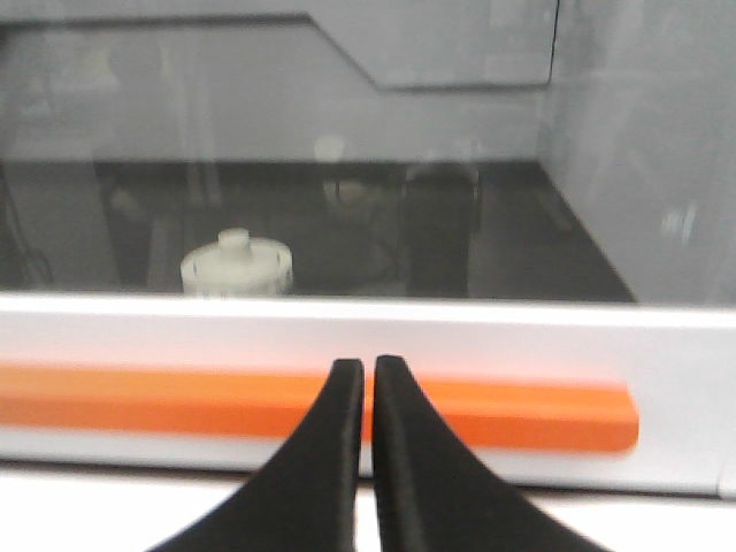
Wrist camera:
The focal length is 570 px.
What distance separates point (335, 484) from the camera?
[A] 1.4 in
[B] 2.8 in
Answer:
[B]
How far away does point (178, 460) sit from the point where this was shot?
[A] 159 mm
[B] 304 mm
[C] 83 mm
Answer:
[B]
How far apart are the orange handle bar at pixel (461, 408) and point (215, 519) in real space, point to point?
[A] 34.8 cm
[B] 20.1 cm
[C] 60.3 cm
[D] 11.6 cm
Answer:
[B]
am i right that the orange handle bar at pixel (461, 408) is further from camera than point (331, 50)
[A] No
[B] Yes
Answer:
[A]
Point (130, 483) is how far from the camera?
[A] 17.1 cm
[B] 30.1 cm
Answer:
[B]
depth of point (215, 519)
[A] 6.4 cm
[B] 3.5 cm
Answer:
[A]
